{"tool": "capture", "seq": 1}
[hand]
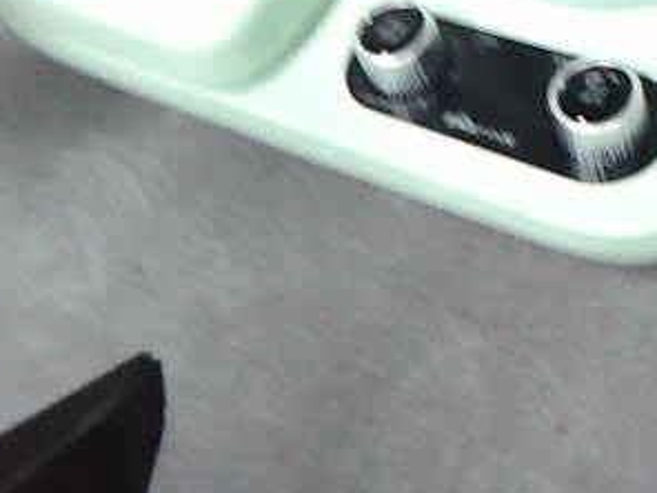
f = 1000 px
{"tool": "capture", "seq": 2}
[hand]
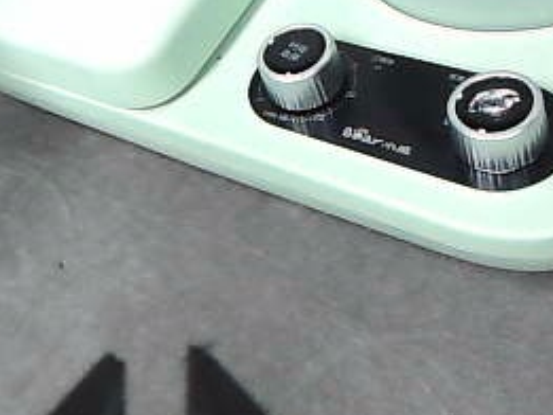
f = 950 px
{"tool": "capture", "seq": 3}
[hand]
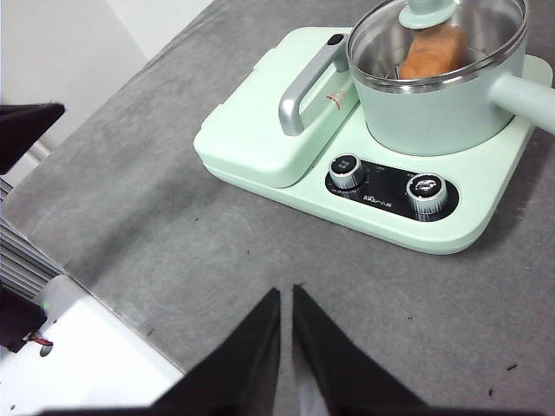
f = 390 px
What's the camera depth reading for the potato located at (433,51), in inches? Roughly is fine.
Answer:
14in
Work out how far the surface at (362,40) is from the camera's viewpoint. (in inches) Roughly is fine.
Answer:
16in
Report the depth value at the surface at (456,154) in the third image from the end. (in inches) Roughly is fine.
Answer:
14in
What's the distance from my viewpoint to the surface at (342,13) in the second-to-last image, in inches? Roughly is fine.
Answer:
17in
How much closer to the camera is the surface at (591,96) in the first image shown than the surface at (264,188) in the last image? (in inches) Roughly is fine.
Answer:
5in
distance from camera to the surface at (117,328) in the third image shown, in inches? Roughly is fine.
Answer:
19in
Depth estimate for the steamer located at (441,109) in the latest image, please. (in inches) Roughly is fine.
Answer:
13in
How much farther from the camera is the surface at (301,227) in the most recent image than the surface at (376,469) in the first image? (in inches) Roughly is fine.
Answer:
3in
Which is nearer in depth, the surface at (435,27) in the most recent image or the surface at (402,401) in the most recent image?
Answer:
The surface at (402,401) in the most recent image
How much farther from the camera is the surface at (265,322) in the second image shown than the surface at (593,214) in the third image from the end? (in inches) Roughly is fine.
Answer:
3in
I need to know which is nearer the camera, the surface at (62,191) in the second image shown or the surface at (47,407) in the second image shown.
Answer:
The surface at (47,407) in the second image shown
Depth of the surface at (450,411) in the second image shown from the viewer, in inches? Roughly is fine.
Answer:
15in
